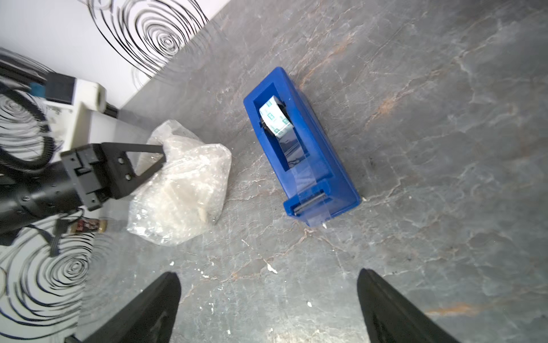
How far must the end effector move forward until its tips are level with the plastic bag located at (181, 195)?
1. 659 millimeters
2. 310 millimeters
3. 146 millimeters
4. 69 millimeters
-> 3. 146 millimeters
Would moving the gripper 300 millimeters in its pointing direction leave it still before the blue tape dispenser?
1. Yes
2. No
-> 2. No
How far forward until the jaws are level with the bubble wrap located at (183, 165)?
1. 74 millimeters
2. 143 millimeters
-> 2. 143 millimeters
Which direction, left or right, aligns the end effector with the blue tape dispenser?
1. left
2. right
-> 2. right
Tell me the sideways distance I'd have to cover to line up with the plastic bag.
1. 115 millimeters right
2. 115 millimeters left
-> 2. 115 millimeters left
